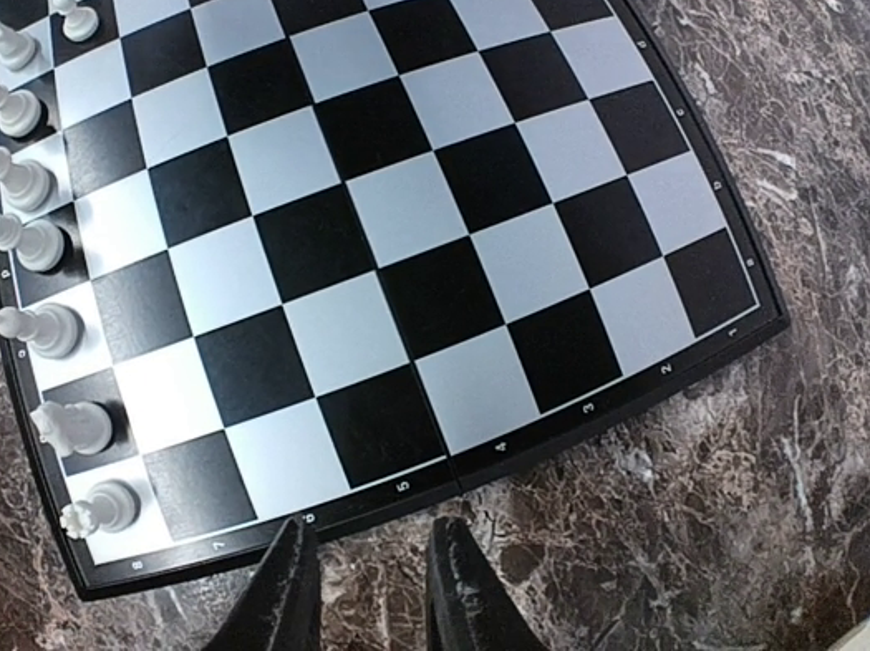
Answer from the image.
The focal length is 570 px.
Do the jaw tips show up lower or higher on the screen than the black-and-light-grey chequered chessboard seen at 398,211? lower
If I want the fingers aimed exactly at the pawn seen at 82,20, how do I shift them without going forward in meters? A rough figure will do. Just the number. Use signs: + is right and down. -0.12, -0.09
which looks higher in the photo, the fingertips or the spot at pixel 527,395 the spot at pixel 527,395
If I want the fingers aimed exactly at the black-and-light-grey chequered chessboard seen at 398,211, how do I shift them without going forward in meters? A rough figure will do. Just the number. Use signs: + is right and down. 0.01, -0.02
